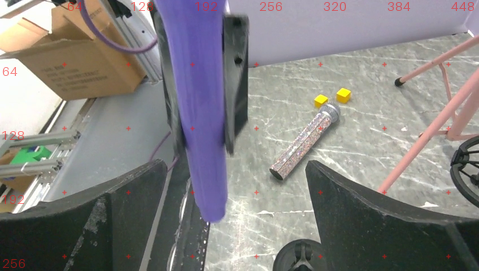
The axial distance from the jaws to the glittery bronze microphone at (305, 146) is 25.0 cm.
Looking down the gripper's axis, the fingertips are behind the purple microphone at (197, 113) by 3.9 cm.
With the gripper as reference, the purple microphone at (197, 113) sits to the left.
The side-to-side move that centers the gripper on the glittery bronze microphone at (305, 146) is 14.1 cm to the right.
